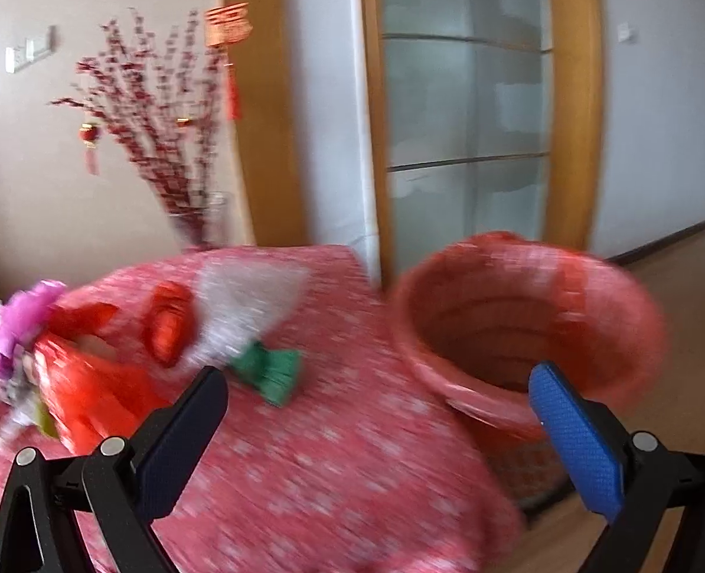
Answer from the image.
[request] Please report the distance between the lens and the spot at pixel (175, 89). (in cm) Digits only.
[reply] 75.4
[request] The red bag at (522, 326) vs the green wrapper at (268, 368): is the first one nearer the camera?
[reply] No.
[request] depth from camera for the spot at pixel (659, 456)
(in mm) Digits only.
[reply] 53
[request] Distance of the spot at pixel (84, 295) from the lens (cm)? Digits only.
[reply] 42.6
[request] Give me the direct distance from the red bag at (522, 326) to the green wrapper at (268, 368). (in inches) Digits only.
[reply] 13.9
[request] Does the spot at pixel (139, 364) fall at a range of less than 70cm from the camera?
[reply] Yes.
